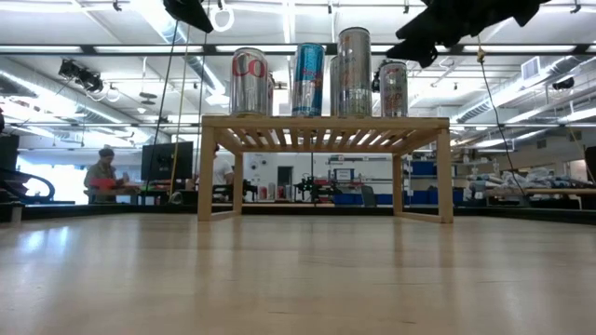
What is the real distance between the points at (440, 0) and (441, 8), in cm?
1.1
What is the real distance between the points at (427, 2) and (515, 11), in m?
0.12
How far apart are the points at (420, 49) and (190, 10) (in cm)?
35.2
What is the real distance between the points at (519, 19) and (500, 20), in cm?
3.7
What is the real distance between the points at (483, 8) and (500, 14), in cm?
9.9
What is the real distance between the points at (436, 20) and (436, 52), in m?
0.10
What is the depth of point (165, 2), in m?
0.43
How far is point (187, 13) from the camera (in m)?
0.41
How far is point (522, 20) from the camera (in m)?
0.46
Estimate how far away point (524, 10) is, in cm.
45.2
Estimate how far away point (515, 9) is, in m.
0.45
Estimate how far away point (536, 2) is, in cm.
43.8
